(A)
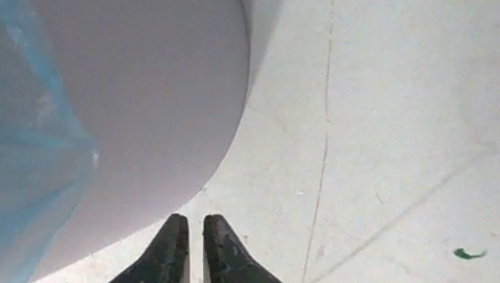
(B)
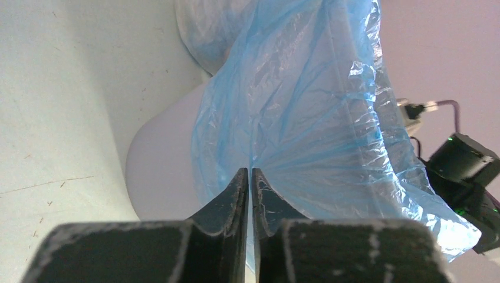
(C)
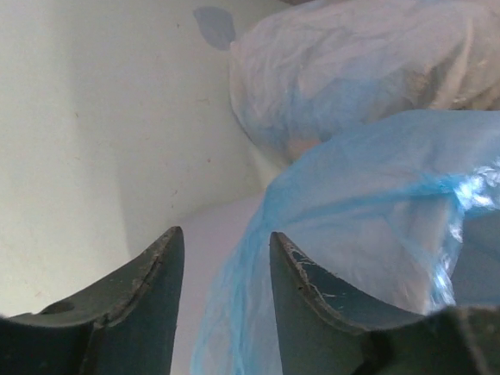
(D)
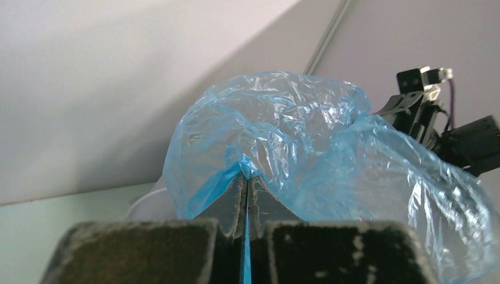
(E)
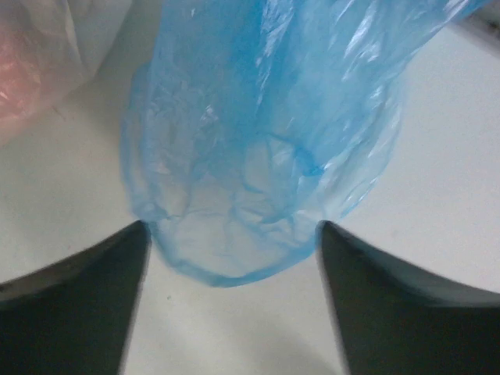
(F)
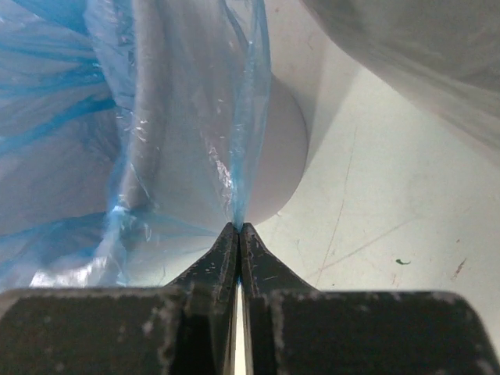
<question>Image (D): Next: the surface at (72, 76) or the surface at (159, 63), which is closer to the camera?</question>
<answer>The surface at (72, 76) is in front.</answer>
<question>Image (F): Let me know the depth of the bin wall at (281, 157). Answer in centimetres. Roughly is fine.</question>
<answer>Depth: 33 cm.</answer>
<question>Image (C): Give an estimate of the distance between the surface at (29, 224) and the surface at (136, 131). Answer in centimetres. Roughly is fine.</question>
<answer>Close to 13 cm.</answer>
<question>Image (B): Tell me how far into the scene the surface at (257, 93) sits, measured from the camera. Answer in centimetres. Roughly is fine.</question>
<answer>Approximately 15 cm.</answer>
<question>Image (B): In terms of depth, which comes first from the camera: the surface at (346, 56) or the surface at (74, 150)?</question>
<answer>The nearer one is the surface at (346, 56).</answer>
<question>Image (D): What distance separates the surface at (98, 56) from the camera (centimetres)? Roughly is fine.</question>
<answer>Around 56 cm.</answer>
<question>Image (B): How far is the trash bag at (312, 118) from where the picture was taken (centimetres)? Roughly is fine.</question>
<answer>Its depth is about 14 cm.</answer>
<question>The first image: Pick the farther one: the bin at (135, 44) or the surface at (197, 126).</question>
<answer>The surface at (197, 126) is the farther one.</answer>
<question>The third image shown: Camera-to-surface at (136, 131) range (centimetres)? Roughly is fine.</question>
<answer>Close to 36 cm.</answer>
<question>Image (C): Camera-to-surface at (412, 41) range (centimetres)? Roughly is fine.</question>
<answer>The depth is 28 cm.</answer>
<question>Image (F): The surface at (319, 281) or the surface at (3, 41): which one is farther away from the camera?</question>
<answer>I think the surface at (319, 281).</answer>
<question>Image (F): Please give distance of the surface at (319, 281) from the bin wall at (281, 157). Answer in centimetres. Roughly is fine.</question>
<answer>Around 14 cm.</answer>
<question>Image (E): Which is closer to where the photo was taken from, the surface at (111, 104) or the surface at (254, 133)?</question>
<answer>Going with the surface at (254, 133).</answer>
